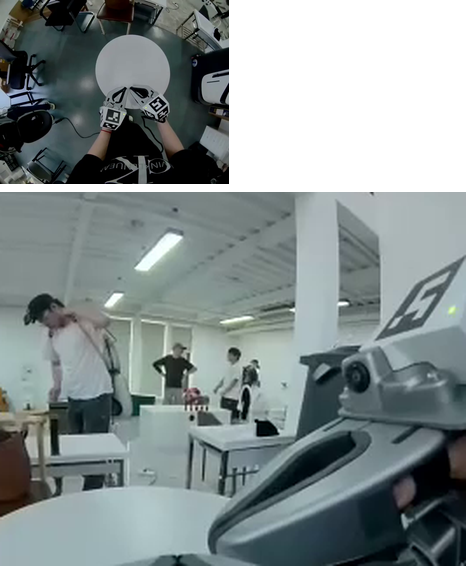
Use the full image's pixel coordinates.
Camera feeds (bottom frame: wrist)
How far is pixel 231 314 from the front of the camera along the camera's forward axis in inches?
214.11

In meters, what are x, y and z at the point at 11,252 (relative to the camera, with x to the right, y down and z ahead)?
(-2.973, -1.971, 2.830)

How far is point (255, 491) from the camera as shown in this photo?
130mm

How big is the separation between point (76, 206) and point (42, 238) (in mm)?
901

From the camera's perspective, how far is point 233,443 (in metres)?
1.574

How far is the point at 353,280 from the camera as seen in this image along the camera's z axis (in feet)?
13.450

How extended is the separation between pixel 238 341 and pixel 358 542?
18.014 feet

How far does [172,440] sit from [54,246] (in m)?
3.376

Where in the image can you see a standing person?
(74, 360)

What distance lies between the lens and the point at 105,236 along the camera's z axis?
2.972 m

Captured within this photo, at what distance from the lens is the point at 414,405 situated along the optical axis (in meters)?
0.118

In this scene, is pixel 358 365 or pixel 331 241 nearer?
pixel 358 365

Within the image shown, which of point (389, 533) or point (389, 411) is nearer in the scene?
point (389, 533)

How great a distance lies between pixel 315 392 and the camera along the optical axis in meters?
1.359

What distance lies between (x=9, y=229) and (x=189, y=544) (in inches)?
151.15

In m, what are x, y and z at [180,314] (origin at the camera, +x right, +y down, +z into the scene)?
(-1.008, -1.292, 5.232)

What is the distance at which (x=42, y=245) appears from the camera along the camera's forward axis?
2866 millimetres

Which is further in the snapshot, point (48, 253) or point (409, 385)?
point (48, 253)
